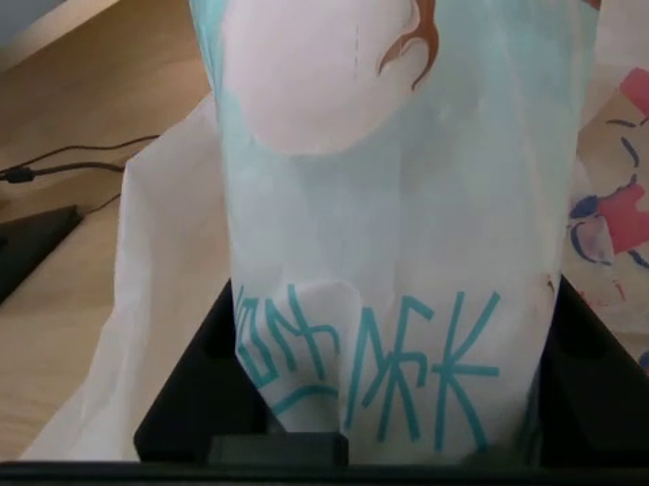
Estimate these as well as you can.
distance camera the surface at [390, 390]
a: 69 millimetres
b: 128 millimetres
a

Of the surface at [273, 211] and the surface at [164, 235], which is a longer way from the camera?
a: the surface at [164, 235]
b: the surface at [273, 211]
a

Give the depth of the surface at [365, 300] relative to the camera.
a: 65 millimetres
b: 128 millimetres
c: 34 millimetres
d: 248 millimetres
a

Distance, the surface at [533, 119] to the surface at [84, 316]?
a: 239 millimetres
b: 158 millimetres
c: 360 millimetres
c

